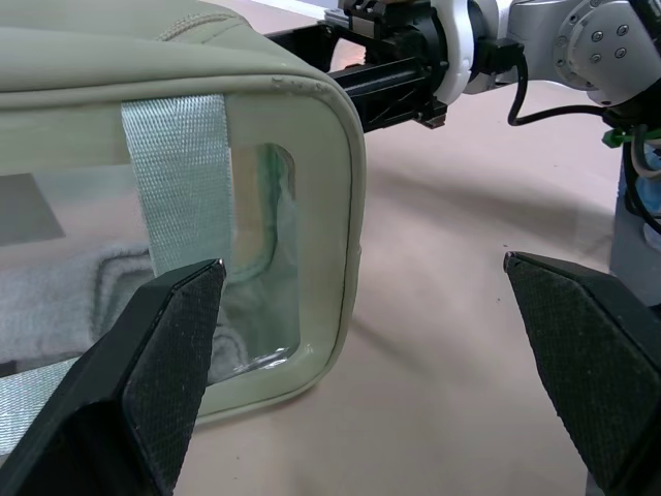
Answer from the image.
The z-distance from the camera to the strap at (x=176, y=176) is 114 mm.
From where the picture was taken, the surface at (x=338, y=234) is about 154 mm away.
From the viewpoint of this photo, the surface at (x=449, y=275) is 283 mm away.
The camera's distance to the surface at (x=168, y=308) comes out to 72 mm.
